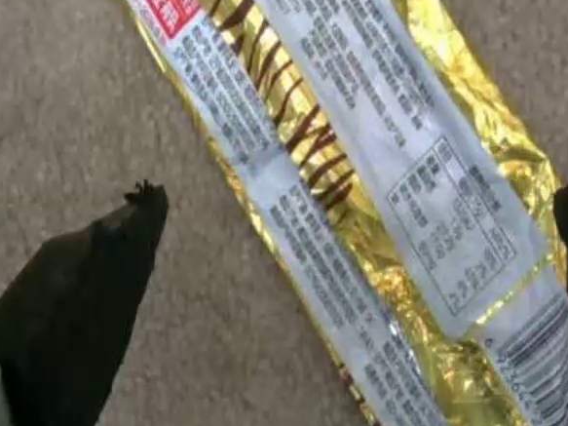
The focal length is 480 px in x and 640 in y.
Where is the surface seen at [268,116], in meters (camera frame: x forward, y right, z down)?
(0.133, -0.004, -0.020)

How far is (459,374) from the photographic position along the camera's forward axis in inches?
5.01

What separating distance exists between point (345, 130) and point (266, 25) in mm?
31

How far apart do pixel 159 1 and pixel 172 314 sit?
0.222 feet

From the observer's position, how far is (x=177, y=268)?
5.63 inches

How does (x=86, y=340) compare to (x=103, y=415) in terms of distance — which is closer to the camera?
(x=86, y=340)

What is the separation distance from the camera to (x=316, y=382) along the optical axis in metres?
0.138

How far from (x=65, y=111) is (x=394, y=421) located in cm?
11.7

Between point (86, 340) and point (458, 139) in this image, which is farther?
point (458, 139)

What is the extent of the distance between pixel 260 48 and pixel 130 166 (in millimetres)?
47

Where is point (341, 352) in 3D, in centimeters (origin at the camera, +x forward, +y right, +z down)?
(13.3, 1.6, 2.9)

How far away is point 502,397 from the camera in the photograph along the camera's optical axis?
0.124 meters

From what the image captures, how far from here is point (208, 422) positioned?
0.142 m

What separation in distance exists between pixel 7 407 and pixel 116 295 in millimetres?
29

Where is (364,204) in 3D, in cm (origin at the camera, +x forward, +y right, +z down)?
(13.1, 2.3, -0.2)

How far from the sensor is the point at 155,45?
0.141 metres

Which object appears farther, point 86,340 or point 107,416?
point 107,416

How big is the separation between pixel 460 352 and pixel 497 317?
1.2 cm

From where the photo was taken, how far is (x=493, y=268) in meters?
0.126

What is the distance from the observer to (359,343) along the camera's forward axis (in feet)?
0.434

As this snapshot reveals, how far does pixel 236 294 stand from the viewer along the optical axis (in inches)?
5.56
